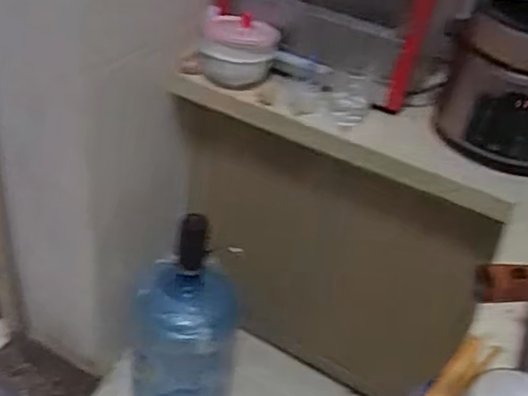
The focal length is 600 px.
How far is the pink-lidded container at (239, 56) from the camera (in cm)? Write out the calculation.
Edge pixels: (198, 50), (277, 50)
Actual size ~ 16.5 cm
Size in pixels = 277 - 198 = 79 px
Distance = focal length * actual size / size in pixels = 600 * 16.5 / 79 = 125.3 cm
